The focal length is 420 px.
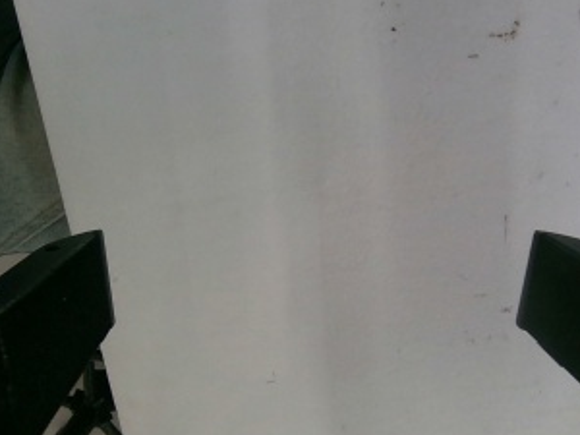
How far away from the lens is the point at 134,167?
0.220 meters

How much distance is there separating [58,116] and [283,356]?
17.9 cm

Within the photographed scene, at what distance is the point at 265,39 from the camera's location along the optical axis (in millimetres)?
206

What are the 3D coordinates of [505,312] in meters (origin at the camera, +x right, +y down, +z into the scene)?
(0.118, 0.052, 0.234)

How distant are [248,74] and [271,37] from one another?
0.068ft

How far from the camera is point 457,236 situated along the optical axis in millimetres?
226

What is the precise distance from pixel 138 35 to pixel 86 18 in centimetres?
2.7

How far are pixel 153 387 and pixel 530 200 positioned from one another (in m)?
0.235

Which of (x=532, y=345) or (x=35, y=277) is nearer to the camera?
(x=35, y=277)

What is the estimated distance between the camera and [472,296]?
0.233 m

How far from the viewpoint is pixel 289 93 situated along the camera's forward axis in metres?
0.211

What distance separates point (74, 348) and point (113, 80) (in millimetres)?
170

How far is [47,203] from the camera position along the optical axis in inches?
12.03

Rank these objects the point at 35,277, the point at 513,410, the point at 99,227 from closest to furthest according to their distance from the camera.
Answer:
1. the point at 35,277
2. the point at 99,227
3. the point at 513,410

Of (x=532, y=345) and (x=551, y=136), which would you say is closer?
(x=551, y=136)

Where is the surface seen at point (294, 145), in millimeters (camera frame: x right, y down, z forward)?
(2, -37, 216)

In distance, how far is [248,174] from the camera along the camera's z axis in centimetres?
22.0

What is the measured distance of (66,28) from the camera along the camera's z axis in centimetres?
20.5

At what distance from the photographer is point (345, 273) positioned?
9.09 inches

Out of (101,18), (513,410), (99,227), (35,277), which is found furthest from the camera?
(513,410)

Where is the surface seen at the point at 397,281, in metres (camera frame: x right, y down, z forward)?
(0.058, 0.035, 0.231)

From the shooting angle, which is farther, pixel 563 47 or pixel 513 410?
pixel 513 410

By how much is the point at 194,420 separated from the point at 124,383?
4.7cm
